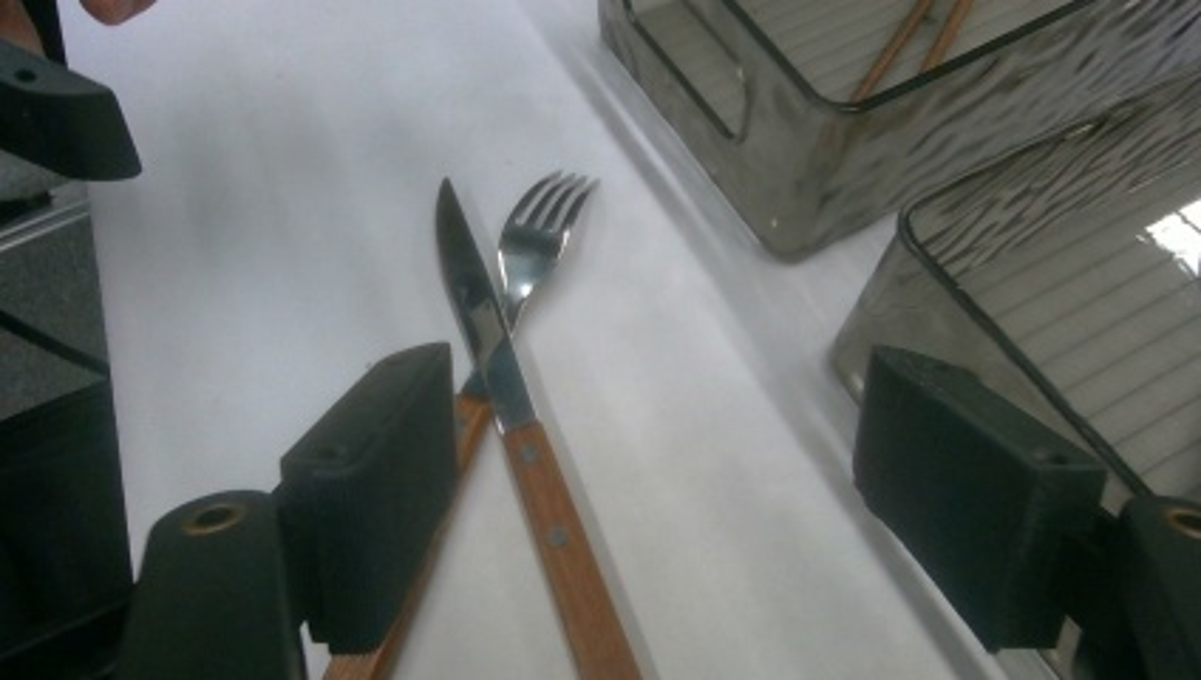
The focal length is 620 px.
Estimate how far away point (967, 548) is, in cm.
7.5
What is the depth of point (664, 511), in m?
0.194
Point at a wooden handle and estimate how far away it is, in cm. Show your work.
Position in the image: (599, 644)
Endpoints: (541, 566), (591, 547)
Apparent size = √((591 - 541)² + (566 - 547)²) = 53 px
Actual size ≈ 1.6 cm
Depth = focal length × actual size / apparent size = 620 × 1.6 / 53 = 18.7 cm
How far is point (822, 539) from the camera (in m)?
0.187
